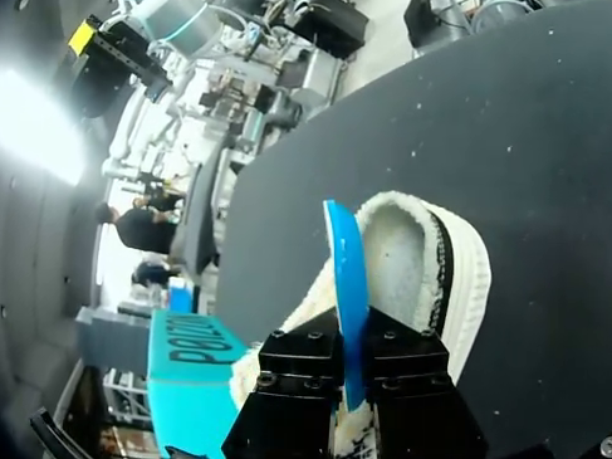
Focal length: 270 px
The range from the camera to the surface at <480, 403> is 10 cm.
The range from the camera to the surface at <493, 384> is 10 cm.
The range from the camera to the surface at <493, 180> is 12 cm.
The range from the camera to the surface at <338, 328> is 9 cm.
